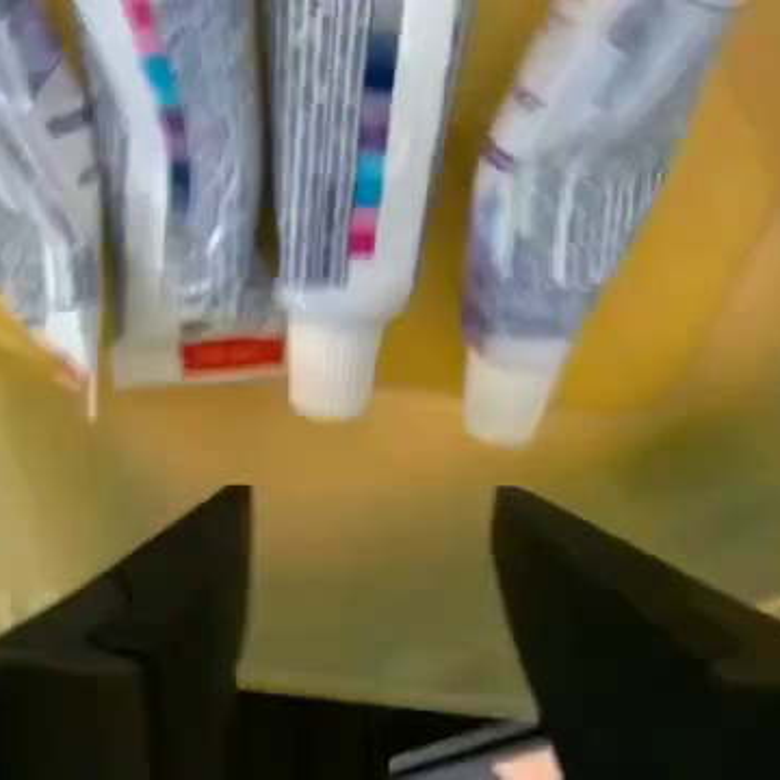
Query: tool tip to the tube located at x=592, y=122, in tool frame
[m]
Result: right 0.029 m, up 0.057 m, forward 0.007 m
